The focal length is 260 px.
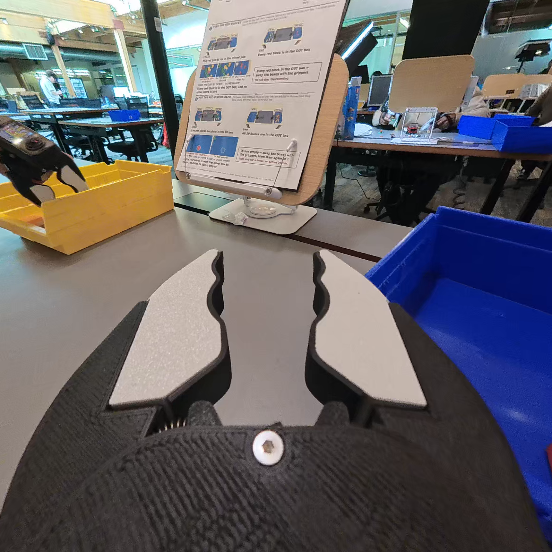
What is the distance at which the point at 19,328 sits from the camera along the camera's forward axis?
0.318m

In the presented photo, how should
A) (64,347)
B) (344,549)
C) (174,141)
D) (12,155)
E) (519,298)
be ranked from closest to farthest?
1. (344,549)
2. (64,347)
3. (519,298)
4. (12,155)
5. (174,141)

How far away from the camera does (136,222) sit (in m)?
0.561

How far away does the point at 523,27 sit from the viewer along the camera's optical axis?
448.6 cm

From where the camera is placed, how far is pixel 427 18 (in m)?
1.126

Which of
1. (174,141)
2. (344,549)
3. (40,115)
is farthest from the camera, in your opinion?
(40,115)

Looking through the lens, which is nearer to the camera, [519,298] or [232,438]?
[232,438]

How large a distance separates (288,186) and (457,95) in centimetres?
143.0

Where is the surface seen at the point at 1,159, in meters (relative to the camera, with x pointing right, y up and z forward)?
(-0.436, 0.185, 0.386)

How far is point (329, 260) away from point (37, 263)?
0.553 metres

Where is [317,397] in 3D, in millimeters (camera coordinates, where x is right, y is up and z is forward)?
(12, -36, 79)

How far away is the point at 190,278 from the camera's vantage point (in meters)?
0.102

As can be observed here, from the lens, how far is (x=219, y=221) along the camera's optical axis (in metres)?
0.583

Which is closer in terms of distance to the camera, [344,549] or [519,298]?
[344,549]

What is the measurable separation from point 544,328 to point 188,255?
1.665 ft

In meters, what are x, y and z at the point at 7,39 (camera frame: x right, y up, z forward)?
(-5.078, 4.474, 4.537)

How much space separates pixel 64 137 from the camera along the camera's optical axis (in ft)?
12.286

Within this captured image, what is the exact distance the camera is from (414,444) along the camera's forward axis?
0.056m

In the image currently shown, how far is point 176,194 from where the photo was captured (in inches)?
29.14

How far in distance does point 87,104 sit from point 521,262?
5675mm

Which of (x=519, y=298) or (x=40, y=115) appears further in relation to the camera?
(x=40, y=115)

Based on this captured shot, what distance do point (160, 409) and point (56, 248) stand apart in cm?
52.9
